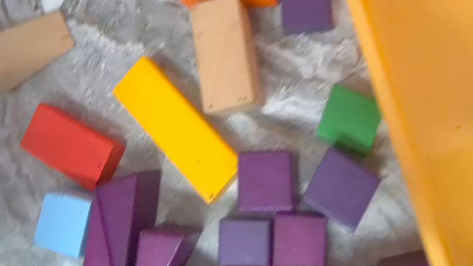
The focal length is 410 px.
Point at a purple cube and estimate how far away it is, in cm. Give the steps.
Location: (343, 185)
Edges: (314, 173), (369, 203)
Span in pixels = √((369 - 314)² + (203 - 173)²) = 63 px
Actual span ≈ 3.0 cm
Distance = focal length × actual span / span in pixels = 410 × 3.0 / 63 = 19.5 cm
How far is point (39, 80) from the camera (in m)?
0.283
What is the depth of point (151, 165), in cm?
25.9
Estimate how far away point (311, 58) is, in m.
0.248
